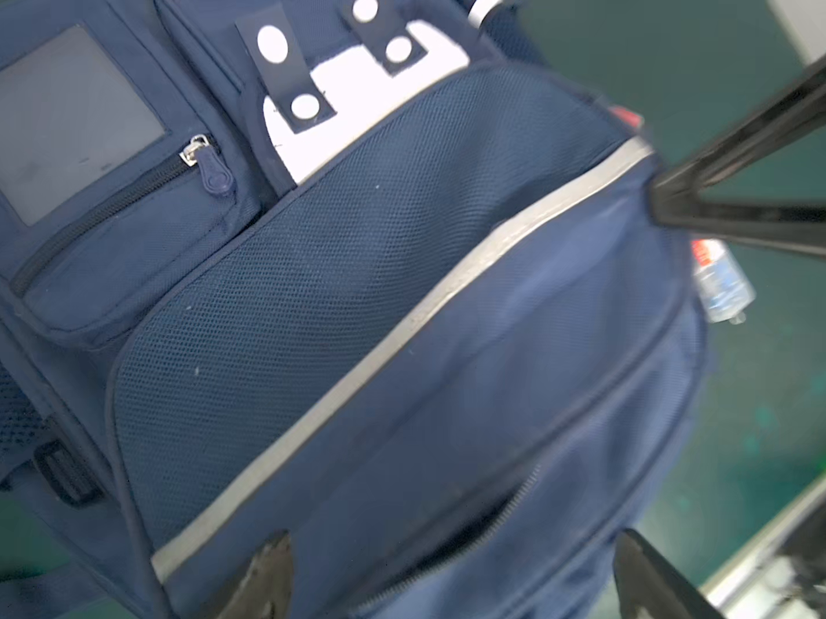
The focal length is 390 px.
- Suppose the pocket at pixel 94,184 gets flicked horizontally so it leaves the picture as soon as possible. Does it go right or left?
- Left.
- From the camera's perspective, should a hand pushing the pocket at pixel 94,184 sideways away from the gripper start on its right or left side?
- Right.
